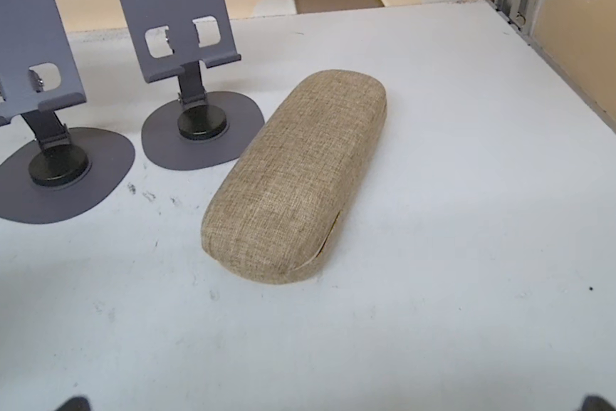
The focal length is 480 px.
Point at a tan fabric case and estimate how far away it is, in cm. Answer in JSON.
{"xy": [298, 172], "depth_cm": 24.5}
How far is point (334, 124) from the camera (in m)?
0.274
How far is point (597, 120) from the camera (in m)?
0.340
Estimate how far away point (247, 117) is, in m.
0.344
